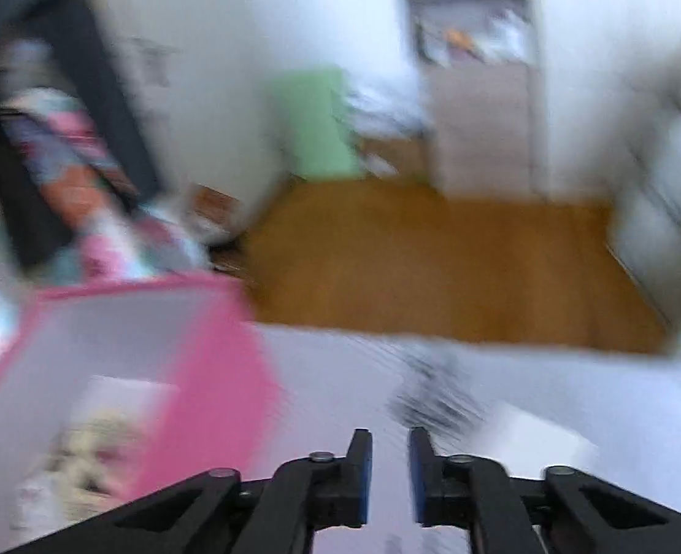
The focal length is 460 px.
1. Need depth of the surface at (368,156) from the camera. [cm]
It's 216cm away.
2. The surface at (455,37) — depth? [cm]
166cm.
3. What is the distance between the camera and the surface at (357,305)? [cm]
It's roughly 154cm from the lens.
4. What's the range from the camera to the surface at (564,104)? [cm]
Looks like 152cm.
